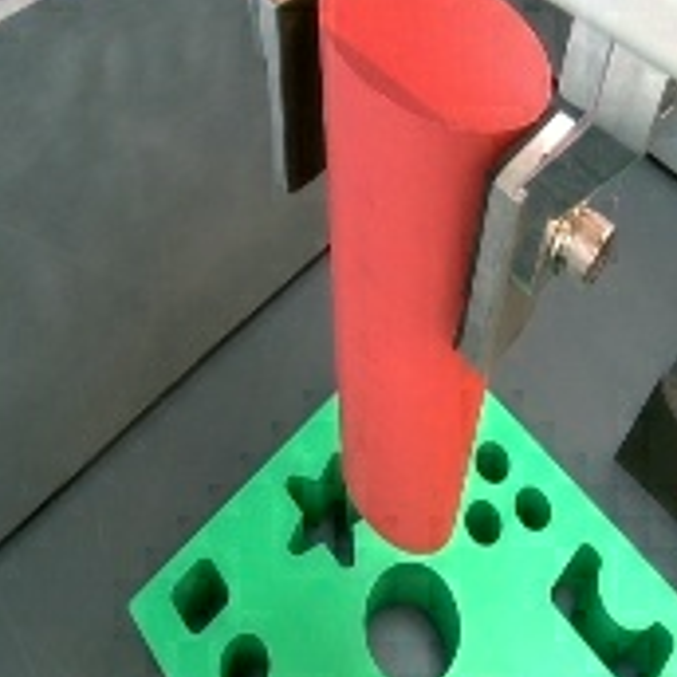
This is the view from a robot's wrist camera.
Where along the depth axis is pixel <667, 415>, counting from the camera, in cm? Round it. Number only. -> 38
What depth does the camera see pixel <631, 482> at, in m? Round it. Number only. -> 0.42
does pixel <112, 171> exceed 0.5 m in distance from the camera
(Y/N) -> N.
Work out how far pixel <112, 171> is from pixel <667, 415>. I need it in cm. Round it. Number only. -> 38
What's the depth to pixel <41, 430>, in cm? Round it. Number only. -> 40
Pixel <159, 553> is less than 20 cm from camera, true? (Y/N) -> N.
